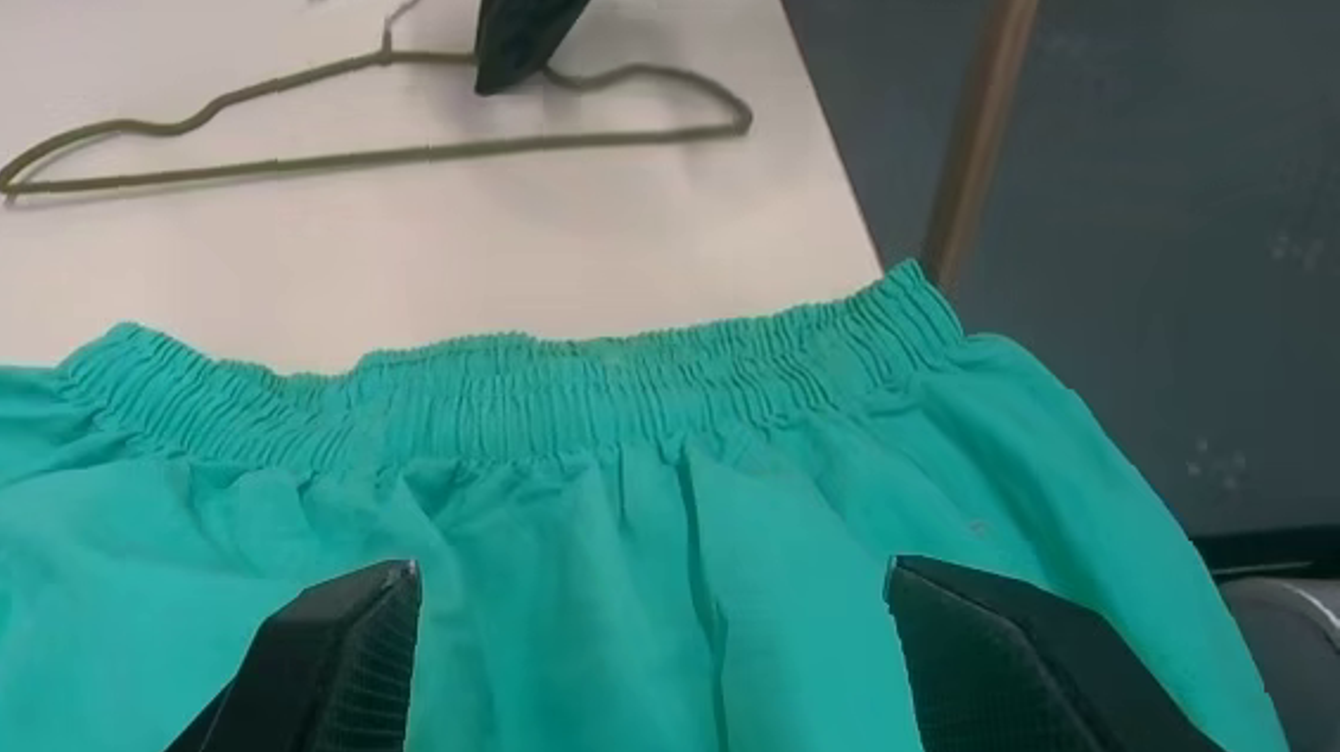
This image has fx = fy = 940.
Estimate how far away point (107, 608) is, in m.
0.19
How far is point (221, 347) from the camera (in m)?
0.28
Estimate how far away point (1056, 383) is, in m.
0.21
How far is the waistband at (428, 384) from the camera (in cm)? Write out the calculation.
Physical span ≈ 21.5 cm
Endpoints: (96, 410), (957, 343)
Span in pixels = √((957 − 96)² + (410 − 343)²) = 864 px
Depth = focal length × physical span ÷ span in pixels = 940 × 21.5 ÷ 864 = 23.4 cm
